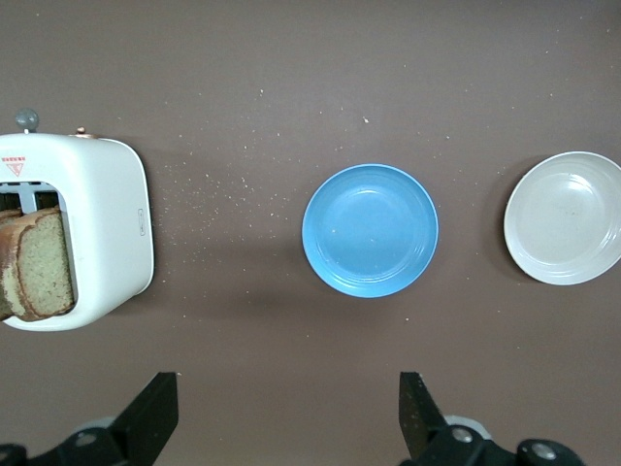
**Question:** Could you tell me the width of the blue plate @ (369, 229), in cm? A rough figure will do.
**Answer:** 20 cm

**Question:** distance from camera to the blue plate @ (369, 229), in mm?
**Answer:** 564 mm

